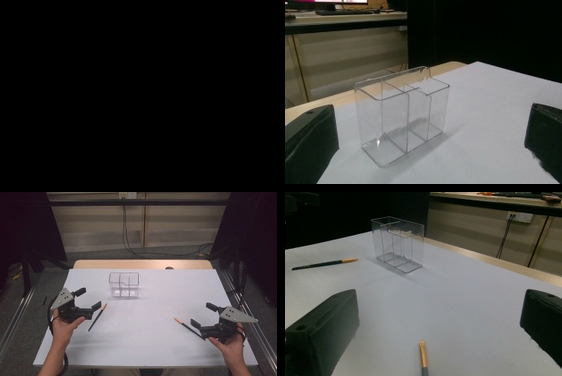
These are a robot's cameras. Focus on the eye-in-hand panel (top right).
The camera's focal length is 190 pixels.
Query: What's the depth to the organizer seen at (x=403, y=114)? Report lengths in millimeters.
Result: 236 mm.
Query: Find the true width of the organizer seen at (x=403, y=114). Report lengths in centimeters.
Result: 13.1 cm.
